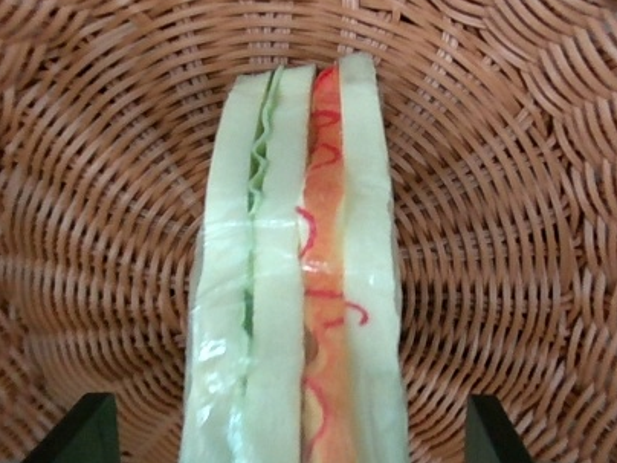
* **sensor-to-sandwich at pixel (292, 344) distance:** 13.5 centimeters
* **nearer of pixel (594, 254) and pixel (352, 213):** pixel (352, 213)
* **pixel (350, 353) / pixel (142, 123) distance:** 11.9 centimeters
